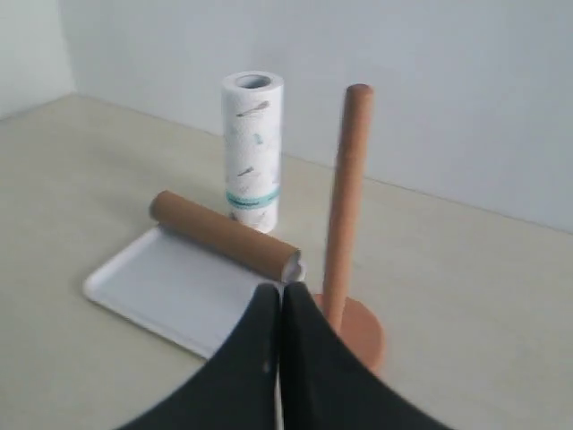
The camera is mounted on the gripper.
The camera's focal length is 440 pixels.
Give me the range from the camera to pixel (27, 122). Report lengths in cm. The depth is 106.8 cm.
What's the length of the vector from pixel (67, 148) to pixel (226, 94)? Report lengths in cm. 55.5 cm or so.
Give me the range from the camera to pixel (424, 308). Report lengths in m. Estimated at 0.581 m.
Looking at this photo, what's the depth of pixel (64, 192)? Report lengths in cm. I'd estimate 80.9 cm.
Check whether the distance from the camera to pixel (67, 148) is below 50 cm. Nope
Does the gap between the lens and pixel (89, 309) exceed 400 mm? Yep
